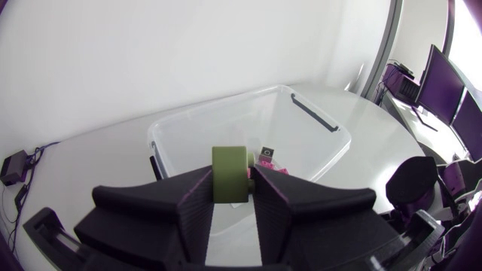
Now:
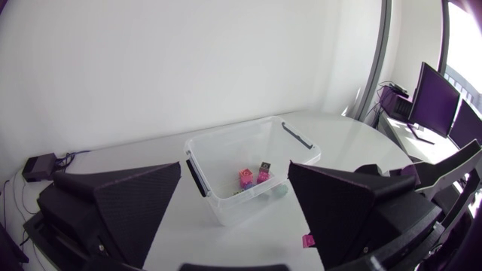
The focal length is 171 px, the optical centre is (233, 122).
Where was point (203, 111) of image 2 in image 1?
[185, 83]
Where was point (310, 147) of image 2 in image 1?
[334, 129]
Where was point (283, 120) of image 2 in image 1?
[293, 91]
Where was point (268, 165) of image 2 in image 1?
[271, 151]
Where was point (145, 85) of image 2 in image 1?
[110, 54]
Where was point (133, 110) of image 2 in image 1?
[99, 87]
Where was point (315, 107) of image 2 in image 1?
[318, 80]
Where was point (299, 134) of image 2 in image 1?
[316, 110]
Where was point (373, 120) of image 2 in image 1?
[375, 98]
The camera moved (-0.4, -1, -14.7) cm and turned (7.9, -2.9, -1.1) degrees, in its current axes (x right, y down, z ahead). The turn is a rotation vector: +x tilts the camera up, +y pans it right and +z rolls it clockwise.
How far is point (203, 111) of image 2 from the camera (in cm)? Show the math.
Match in image 1: (185, 83)
Lens distortion: small
With the camera's turn undone = (185, 83) rotated by (-7.9, 2.9, 1.1) degrees = (196, 107)
Parallax in x = 196 - 203 = -7 px, too small to triangulate
Estimated depth: about 69.7 cm
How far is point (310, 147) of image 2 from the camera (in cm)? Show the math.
Match in image 1: (334, 129)
Lens distortion: too large to triangulate
Estimated depth: about 40.1 cm
